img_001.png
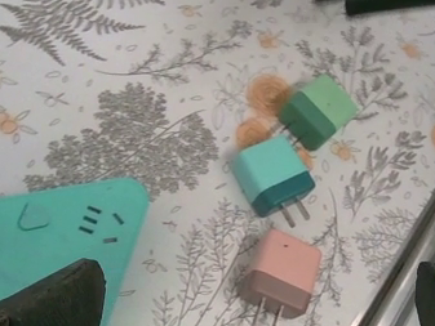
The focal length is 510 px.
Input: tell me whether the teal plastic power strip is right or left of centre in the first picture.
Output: left
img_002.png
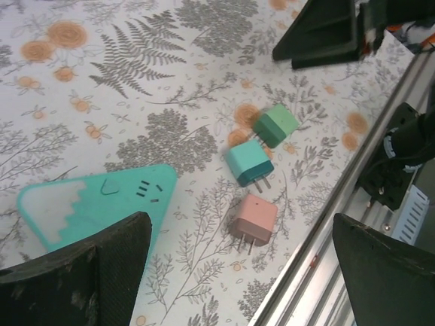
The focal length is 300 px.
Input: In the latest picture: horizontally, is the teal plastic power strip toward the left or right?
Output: left
